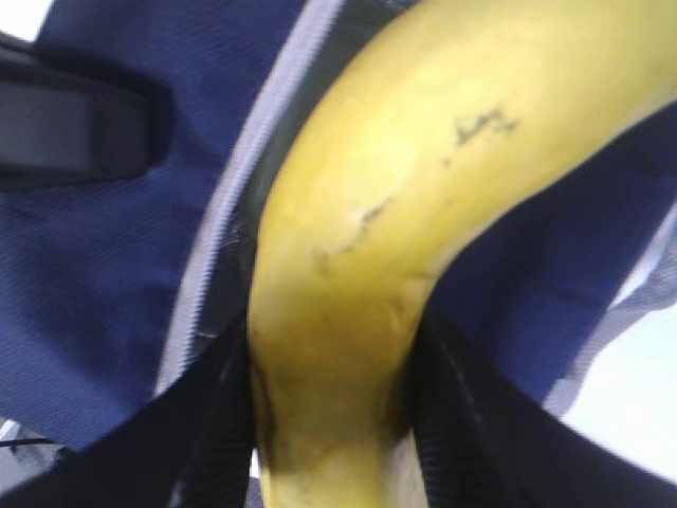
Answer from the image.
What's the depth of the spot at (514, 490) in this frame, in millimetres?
57
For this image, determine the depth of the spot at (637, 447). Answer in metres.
0.280
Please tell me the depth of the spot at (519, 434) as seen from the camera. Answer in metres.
0.071
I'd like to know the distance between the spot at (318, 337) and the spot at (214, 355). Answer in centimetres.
2.0
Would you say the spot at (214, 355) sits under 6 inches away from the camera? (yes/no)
Yes
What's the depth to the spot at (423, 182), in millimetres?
84
